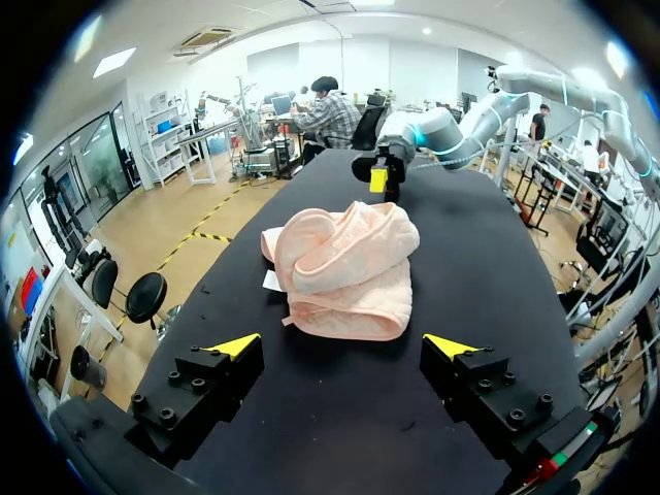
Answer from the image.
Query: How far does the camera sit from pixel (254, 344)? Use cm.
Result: 10.0 cm
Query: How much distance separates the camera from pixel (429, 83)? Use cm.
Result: 273.2 cm
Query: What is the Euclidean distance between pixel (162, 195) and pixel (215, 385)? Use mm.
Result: 3777 mm
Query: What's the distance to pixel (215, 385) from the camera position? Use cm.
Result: 6.3 cm
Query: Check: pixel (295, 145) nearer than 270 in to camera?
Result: yes
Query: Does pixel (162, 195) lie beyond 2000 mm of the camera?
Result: yes
